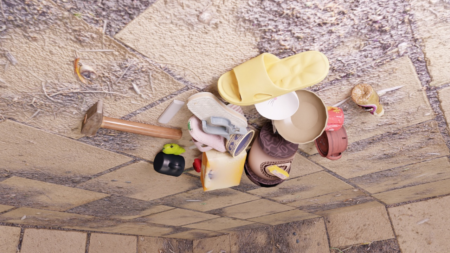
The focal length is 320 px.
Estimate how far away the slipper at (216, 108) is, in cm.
92.5
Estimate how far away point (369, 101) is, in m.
0.905
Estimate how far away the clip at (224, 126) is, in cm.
93.6
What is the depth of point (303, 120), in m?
0.879
